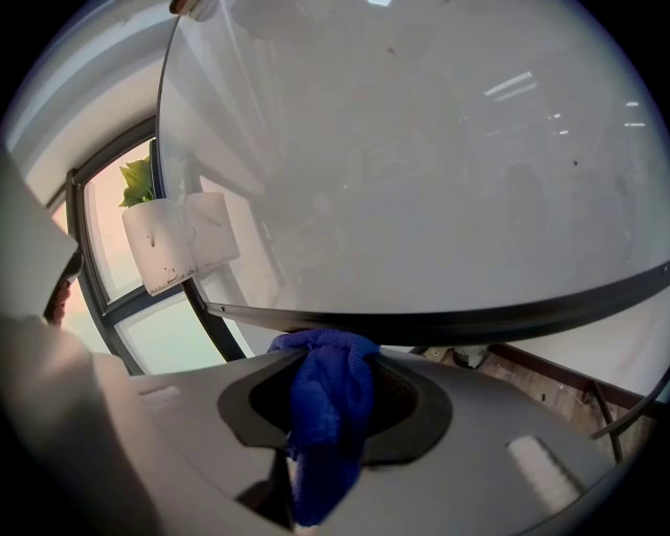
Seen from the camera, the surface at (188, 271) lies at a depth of 15.2 centimeters.
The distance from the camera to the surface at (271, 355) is 8.6 centimeters.
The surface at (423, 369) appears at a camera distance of 6.6 centimeters.
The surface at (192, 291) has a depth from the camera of 20.7 centimeters.
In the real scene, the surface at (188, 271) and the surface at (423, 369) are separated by 24.4 centimeters, point to point.
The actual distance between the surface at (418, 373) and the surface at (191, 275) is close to 24.1 centimeters.
